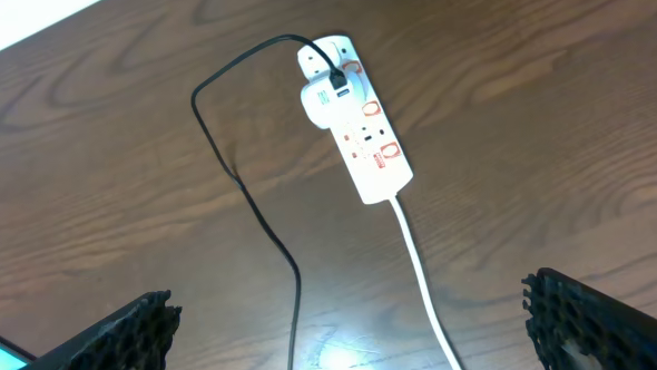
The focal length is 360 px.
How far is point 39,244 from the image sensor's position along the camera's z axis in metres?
0.496

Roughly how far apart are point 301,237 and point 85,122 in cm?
34.2

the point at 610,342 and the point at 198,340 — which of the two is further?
the point at 198,340

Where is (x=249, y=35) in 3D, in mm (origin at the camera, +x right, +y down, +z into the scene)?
(-103, -196, 471)

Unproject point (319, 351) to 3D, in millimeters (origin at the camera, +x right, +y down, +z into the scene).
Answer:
(-11, 197, 431)

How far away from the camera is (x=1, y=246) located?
505mm

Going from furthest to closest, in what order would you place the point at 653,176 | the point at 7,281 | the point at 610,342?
the point at 7,281, the point at 653,176, the point at 610,342

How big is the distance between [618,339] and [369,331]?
1.268 feet

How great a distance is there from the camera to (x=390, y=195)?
40.9 centimetres

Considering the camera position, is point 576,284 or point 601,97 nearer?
point 576,284

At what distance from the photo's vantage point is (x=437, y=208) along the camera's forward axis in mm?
421

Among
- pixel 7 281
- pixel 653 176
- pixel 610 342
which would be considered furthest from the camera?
pixel 7 281

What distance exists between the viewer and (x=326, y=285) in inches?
17.11

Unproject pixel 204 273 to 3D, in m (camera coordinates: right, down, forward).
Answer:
(-0.156, 0.111, 0.459)

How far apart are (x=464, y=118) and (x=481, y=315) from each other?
0.746 feet

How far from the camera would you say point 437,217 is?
42.1 centimetres

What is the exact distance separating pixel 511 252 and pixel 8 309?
2.145 ft

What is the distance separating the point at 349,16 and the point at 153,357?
1.475 ft

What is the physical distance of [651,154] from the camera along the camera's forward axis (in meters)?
0.390

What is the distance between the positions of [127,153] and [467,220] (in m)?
0.443

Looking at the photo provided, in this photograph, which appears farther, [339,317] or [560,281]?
[339,317]

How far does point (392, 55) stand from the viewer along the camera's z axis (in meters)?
0.441

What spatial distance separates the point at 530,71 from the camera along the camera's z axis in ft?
1.362
